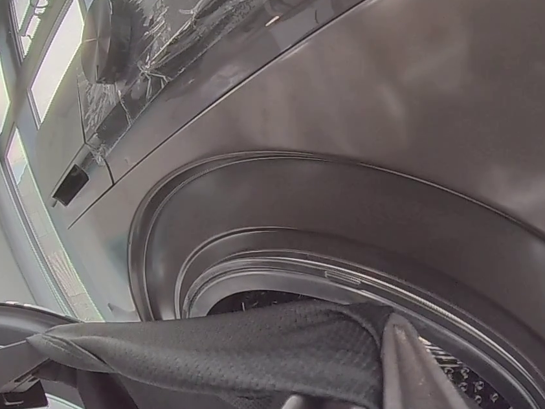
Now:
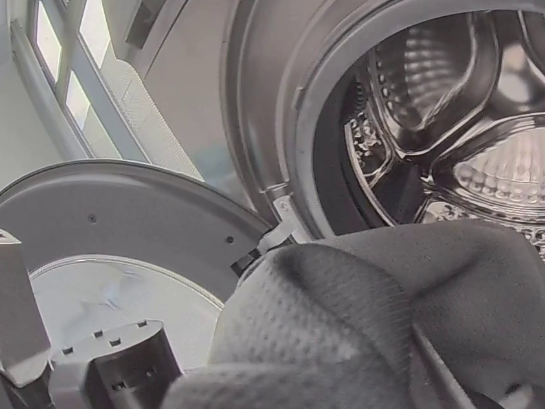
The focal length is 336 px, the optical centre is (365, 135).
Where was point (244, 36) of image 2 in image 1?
[143, 244]
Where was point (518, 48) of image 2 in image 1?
hidden
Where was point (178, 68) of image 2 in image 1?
[95, 239]
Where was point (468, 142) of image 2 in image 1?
hidden
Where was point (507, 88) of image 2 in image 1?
hidden
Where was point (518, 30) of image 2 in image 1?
hidden
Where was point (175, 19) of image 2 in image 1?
[90, 204]
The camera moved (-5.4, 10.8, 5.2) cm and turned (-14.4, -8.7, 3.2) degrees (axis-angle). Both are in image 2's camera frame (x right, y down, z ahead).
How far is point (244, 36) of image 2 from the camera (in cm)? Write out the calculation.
Match in image 1: (143, 244)
Lens distortion: too large to triangulate
Estimated depth: about 23.5 cm
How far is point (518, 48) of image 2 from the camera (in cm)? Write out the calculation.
Match in image 1: hidden, so can't triangulate
Estimated depth: about 40.6 cm
